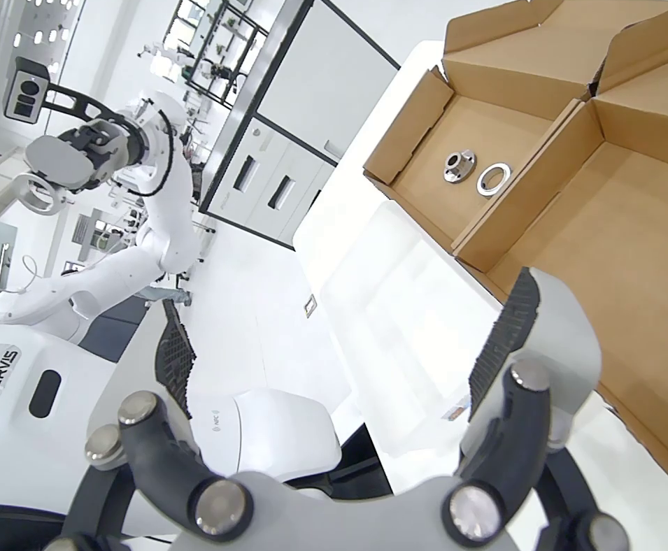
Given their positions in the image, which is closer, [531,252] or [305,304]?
[531,252]

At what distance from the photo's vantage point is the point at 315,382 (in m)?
1.905

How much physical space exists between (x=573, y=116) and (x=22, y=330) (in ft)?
2.386

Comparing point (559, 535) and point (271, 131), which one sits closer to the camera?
point (559, 535)

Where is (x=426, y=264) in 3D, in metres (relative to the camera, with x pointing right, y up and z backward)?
(0.136, 0.015, -0.514)

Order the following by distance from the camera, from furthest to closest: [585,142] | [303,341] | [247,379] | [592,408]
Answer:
[247,379], [303,341], [585,142], [592,408]

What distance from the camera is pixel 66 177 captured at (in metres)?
0.354

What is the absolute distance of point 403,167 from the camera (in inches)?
25.46

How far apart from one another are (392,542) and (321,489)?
0.612 meters

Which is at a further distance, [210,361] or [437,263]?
[210,361]

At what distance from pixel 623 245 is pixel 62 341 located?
0.710 m

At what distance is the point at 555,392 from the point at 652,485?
0.980 ft

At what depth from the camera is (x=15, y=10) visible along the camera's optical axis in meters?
4.227

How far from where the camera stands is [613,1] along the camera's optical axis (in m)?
0.469

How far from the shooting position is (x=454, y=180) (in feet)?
1.720

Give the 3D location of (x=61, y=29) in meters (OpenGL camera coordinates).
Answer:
(-3.807, 3.429, -4.584)

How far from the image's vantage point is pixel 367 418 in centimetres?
52.5

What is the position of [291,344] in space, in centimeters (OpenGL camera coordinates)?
(-31.7, -47.5, -228.9)

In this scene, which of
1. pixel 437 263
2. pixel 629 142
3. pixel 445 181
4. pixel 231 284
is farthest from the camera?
pixel 231 284

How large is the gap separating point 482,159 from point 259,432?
0.558 m

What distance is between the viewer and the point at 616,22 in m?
0.444

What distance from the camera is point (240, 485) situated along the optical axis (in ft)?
0.198

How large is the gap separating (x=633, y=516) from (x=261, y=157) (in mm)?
1097
